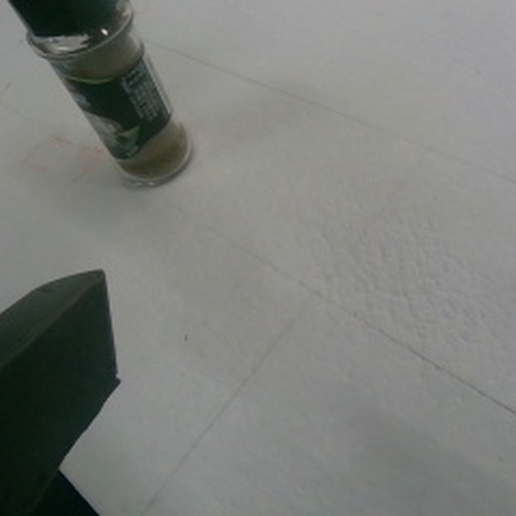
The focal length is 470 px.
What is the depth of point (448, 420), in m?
0.16
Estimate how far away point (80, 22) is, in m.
0.17
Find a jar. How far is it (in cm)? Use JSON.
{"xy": [119, 91], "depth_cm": 19.1}
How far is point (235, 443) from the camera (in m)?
0.16
